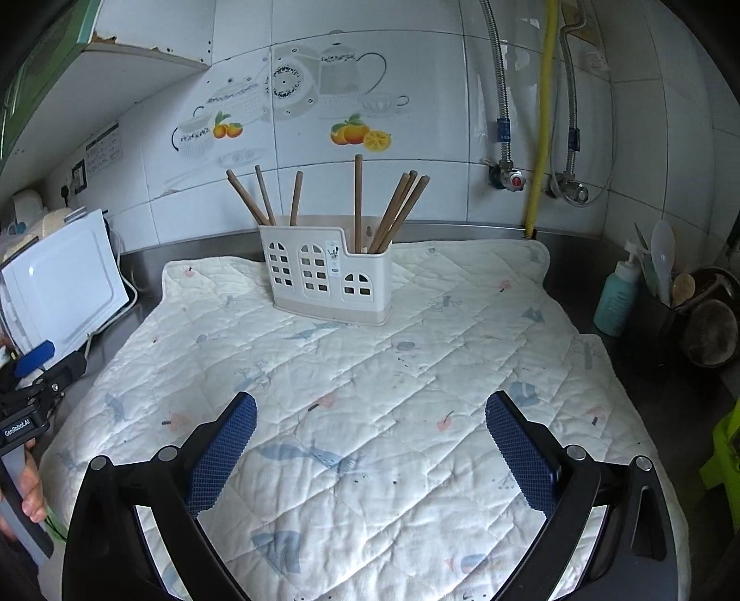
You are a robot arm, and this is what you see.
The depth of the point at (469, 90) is 0.342 m.
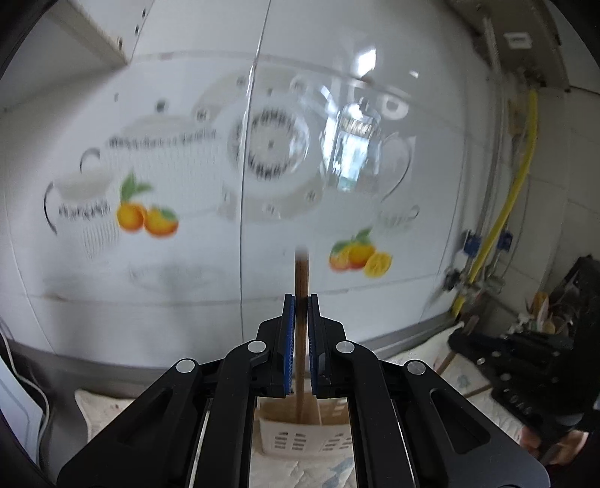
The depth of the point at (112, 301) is 0.187 m.
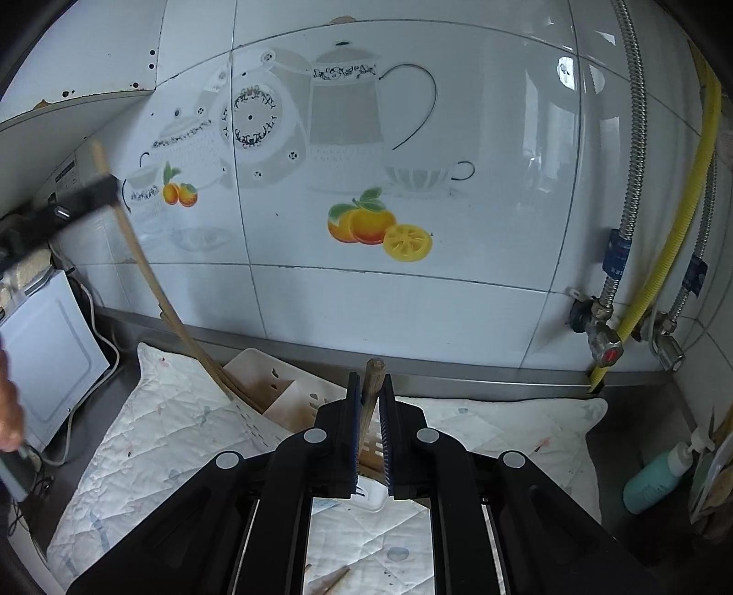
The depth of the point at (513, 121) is 0.173 m.
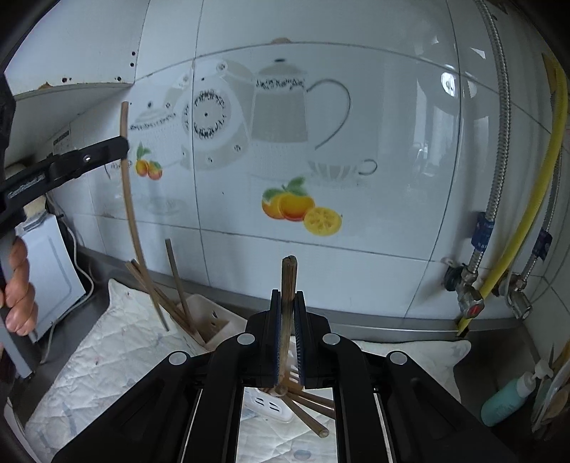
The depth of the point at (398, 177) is 0.216 m.
